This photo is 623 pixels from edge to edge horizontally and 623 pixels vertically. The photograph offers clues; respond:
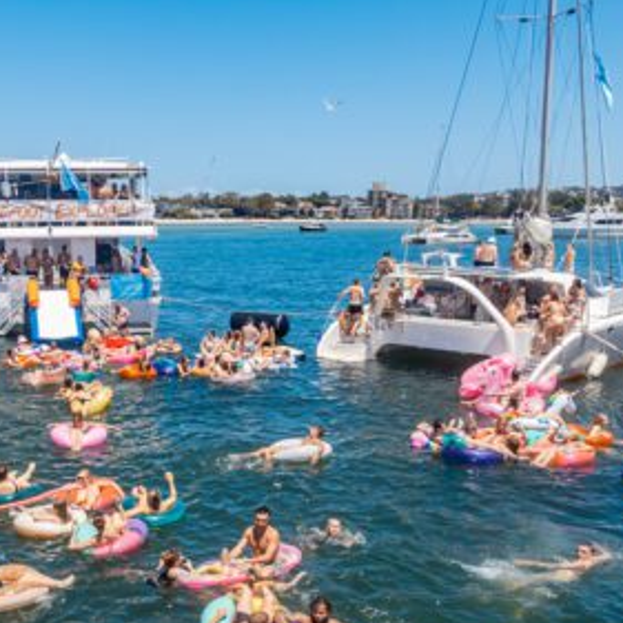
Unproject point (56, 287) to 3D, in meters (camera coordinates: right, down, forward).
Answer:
(-11.48, -1.03, 36.82)

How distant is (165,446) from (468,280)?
52.5ft

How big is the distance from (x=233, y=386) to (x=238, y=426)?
17.1 ft

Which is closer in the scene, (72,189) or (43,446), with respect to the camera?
(43,446)

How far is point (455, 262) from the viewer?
35026mm

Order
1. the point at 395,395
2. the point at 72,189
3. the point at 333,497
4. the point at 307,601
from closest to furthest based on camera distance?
the point at 307,601 < the point at 333,497 < the point at 395,395 < the point at 72,189

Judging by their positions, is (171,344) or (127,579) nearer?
(127,579)

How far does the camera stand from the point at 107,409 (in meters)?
25.6

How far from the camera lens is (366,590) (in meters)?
14.2

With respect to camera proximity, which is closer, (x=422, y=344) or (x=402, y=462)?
(x=402, y=462)

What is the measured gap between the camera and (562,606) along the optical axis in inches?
552

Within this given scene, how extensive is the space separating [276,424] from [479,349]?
32.7ft

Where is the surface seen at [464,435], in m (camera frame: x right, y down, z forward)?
(3.84, 3.26, 21.82)

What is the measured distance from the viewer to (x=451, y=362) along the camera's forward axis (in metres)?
33.7

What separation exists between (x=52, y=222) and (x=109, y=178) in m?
4.56

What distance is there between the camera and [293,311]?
56932mm

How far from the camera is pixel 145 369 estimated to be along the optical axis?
30.3 meters

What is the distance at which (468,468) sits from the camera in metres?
21.2

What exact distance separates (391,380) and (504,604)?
17.6 metres

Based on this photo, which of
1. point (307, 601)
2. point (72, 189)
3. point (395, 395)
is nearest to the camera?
point (307, 601)

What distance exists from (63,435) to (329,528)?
8804mm

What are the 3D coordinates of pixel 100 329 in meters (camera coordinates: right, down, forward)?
(-9.25, 0.84, 35.89)

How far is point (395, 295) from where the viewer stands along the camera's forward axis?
34.4m
